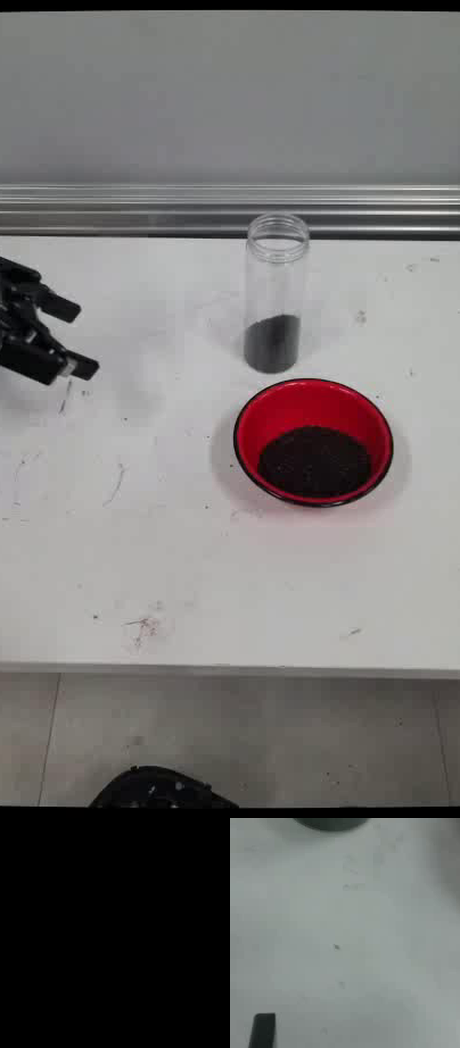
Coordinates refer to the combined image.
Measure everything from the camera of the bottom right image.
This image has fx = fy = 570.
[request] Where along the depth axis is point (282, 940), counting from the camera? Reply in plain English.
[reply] It's 0.321 meters away.
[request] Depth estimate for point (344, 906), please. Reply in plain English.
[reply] About 0.339 meters from the camera.
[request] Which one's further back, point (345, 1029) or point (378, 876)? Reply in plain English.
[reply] Point (378, 876) is the farther one.
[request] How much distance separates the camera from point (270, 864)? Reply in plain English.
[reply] Its depth is about 0.348 meters.
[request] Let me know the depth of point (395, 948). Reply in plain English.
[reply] Looks like 0.329 meters.
